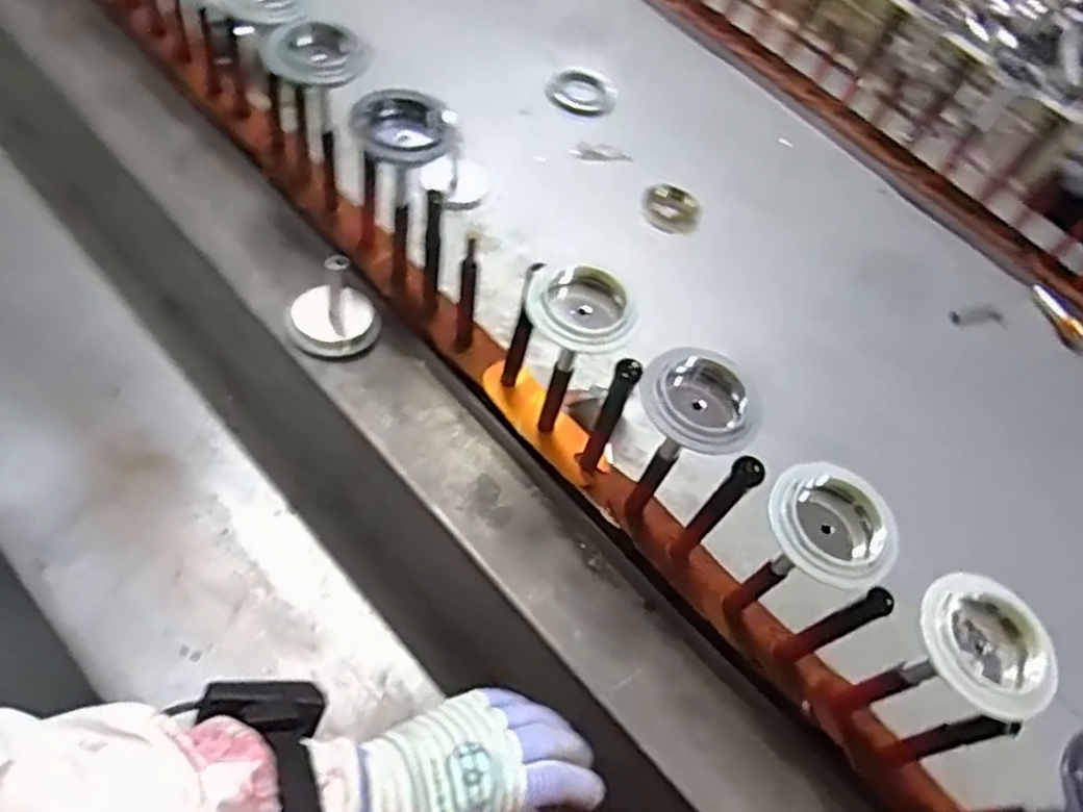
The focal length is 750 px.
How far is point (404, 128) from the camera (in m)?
0.568
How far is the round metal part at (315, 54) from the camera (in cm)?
60.6
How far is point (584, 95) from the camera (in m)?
0.934
